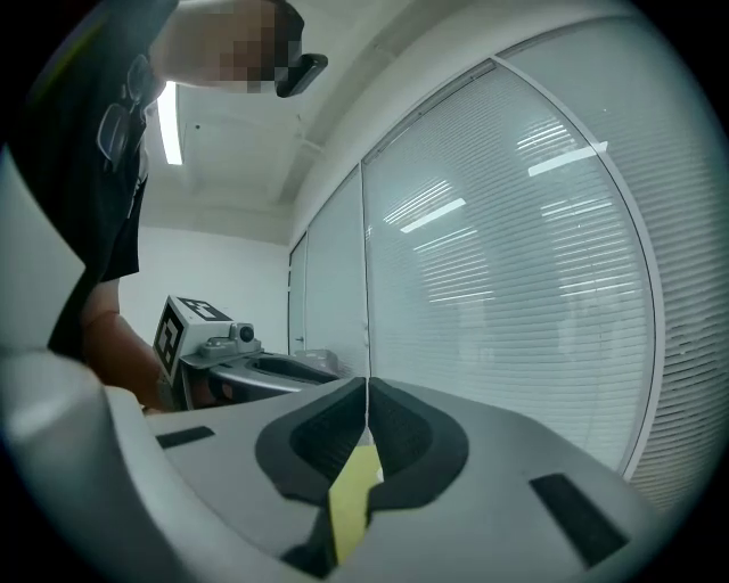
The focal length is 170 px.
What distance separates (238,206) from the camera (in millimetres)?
2262

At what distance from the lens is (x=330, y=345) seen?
48.72 inches

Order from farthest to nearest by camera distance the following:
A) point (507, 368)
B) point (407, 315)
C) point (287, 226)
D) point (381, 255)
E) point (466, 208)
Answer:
point (287, 226), point (381, 255), point (407, 315), point (466, 208), point (507, 368)

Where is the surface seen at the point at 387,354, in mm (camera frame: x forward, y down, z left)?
(797, 308, -101)

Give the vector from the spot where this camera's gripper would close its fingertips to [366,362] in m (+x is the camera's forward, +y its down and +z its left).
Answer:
(0.786, 0.337, -0.003)

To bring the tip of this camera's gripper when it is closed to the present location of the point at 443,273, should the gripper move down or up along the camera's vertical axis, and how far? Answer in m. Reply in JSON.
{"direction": "up", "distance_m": 0.117}

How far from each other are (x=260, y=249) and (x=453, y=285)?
2.764 meters

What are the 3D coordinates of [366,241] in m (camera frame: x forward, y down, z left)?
(0.992, -0.290, 0.004)

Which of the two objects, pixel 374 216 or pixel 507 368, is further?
pixel 374 216

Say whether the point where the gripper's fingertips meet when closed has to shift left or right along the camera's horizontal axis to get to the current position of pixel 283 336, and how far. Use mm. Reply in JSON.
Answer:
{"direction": "left", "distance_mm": 1250}

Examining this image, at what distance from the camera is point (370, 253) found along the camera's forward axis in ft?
3.127

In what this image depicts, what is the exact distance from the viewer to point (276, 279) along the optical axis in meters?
2.472

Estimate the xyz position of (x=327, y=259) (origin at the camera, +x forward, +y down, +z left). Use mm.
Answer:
(1407, -269, 331)

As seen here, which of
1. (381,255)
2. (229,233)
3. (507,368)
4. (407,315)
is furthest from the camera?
(229,233)

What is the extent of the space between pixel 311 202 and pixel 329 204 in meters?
0.634

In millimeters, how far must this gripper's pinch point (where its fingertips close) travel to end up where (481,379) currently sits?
565

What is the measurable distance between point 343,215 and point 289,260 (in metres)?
1.742

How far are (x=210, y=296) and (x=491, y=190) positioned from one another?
116.55 inches

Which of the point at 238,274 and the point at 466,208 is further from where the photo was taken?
the point at 238,274

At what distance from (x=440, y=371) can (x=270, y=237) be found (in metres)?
2.932

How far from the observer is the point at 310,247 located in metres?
1.797

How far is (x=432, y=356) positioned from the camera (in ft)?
2.010

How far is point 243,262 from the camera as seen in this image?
222.2 centimetres

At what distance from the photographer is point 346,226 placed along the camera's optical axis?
1.191 m

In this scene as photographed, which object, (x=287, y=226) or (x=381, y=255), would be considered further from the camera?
(x=287, y=226)

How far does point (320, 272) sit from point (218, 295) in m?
1.721

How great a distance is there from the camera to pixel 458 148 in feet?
1.756
